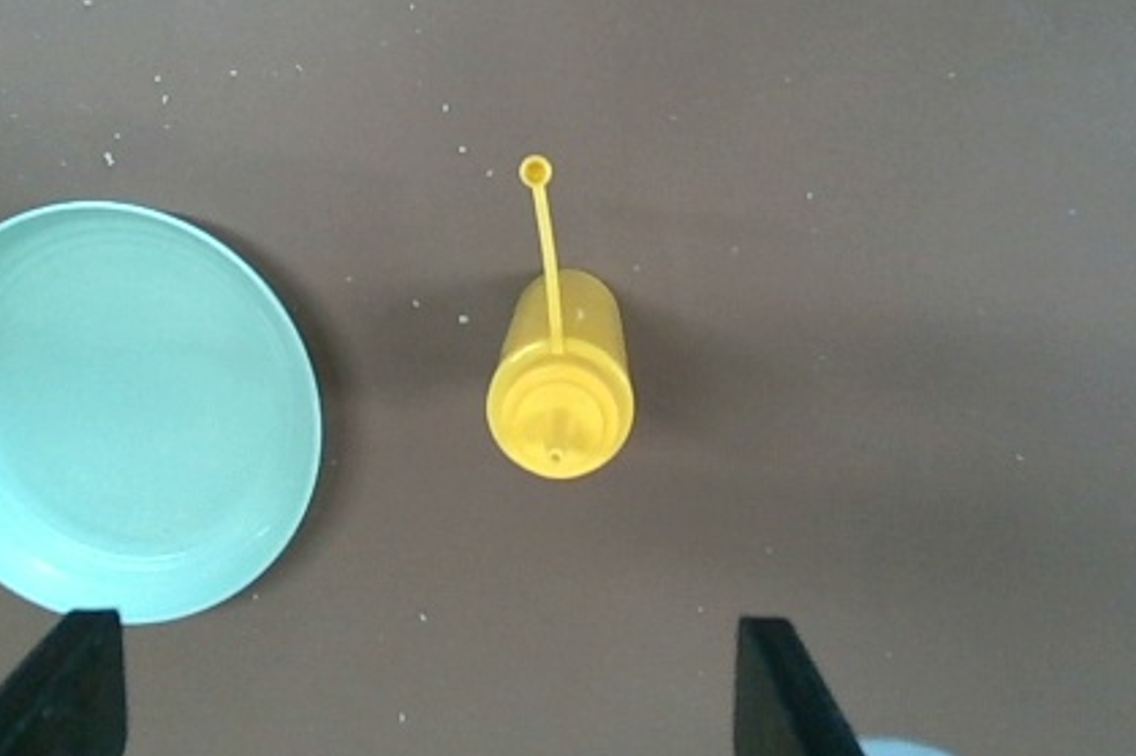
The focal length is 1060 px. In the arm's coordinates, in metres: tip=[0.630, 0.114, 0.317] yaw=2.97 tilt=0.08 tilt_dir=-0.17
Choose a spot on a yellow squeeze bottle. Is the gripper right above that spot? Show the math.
Yellow squeeze bottle: at (561, 403)
Going straight down, the gripper lands at: (516, 381)
Gap right in the picture ≈ 0.014 m
Gap up in the picture ≈ -0.007 m
Picture right, in the arm's axes = (cos(yaw), sin(yaw)) = (cos(2.97), sin(2.97)) = (-0.985, 0.171)
Picture up, in the arm's axes = (-sin(yaw), cos(yaw)) = (-0.171, -0.985)
Move = gap right * picture right + gap up * picture up = 0.014 * (-0.985, 0.171) + (-0.007) * (-0.171, -0.985) = (-0.013, 0.009) m
Goal = tip + move = (0.630, 0.114) + (-0.013, 0.009) = (0.617, 0.123) m
Distance to move = sqrt((-0.013)^2 + 0.009^2) = 0.016 m
Lined up (within 0.02 m)? 0.016 < 0.02, so yes
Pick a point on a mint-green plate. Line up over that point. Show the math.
Mint-green plate: at (112, 409)
Going straight down, the gripper lands at: (516, 381)
Gap right in the picture ≈ -0.202 m
Gap up in the picture ≈ -0.049 m
Picture right, in the arm's axes = (cos(yaw), sin(yaw)) = (cos(2.97), sin(2.97)) = (-0.985, 0.171)
Picture up, in the arm's axes = (-sin(yaw), cos(yaw)) = (-0.171, -0.985)
Move = gap right * picture right + gap up * picture up = -0.202 * (-0.985, 0.171) + (-0.049) * (-0.171, -0.985) = (0.207, 0.014) m
Goal = tip + move = (0.630, 0.114) + (0.207, 0.014) = (0.837, 0.128) m
Distance to move = sqrt(0.207^2 + 0.014^2) = 0.207 m
Lined up before the move (within 0.02 m)? 0.207 >= 0.02, so no
